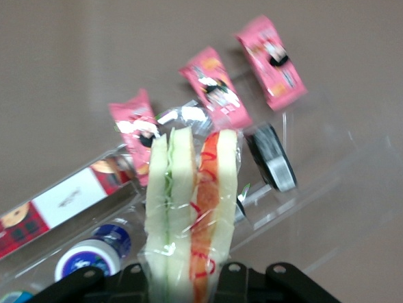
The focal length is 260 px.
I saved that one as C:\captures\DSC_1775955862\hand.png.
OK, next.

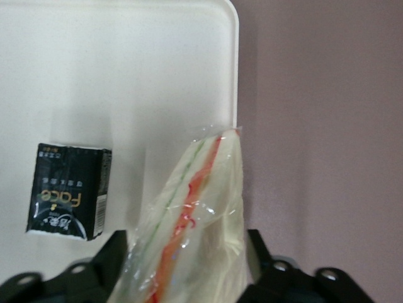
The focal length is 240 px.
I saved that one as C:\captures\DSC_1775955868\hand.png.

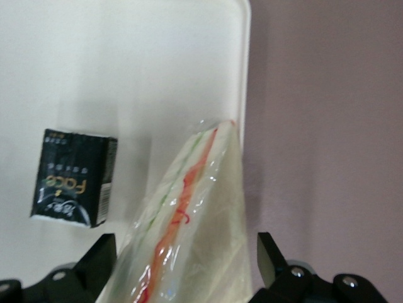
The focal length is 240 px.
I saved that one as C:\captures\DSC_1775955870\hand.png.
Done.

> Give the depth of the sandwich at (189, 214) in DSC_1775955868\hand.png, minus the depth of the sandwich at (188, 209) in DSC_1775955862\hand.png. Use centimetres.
2.4 cm
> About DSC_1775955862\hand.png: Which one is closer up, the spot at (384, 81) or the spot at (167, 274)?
the spot at (167, 274)
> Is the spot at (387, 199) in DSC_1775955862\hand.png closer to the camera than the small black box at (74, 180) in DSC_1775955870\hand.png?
no
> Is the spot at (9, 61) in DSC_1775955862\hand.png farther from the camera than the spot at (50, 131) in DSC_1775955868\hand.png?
yes
